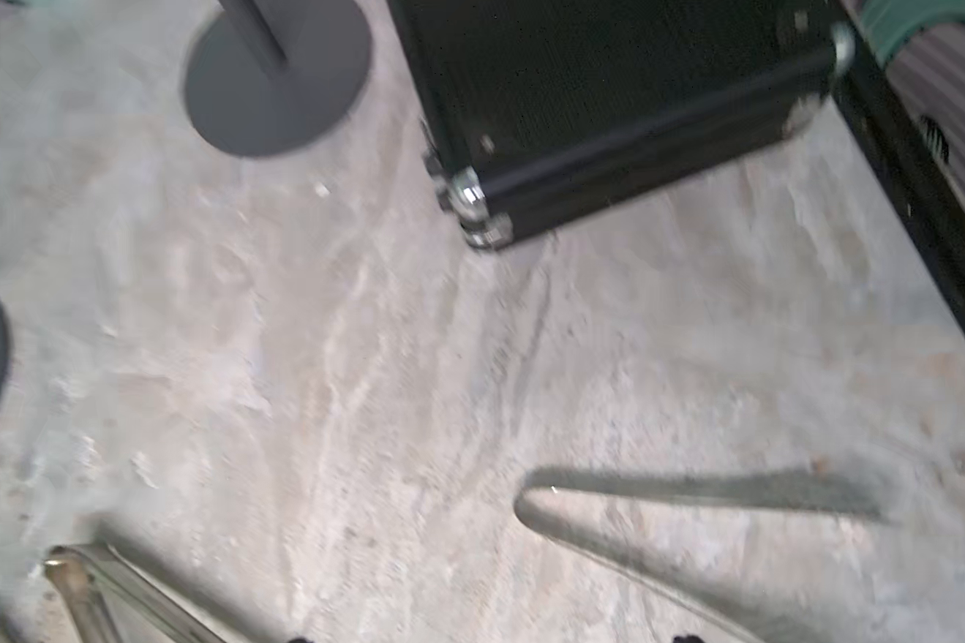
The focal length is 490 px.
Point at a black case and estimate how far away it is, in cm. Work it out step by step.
Position in the image: (603, 70)
Endpoints: (421, 102), (823, 1)
Size in the image = sqrt((823 - 421)^2 + (102 - 1)^2) = 414 px
Actual size: about 21.9 cm
Distance from the camera = focal length * actual size / size in the image = 490 * 21.9 / 414 = 25.9 cm
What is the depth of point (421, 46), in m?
0.280
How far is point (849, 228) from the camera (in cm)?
29.0
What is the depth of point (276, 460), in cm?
29.3
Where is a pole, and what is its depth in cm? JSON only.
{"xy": [238, 0], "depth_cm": 31.0}
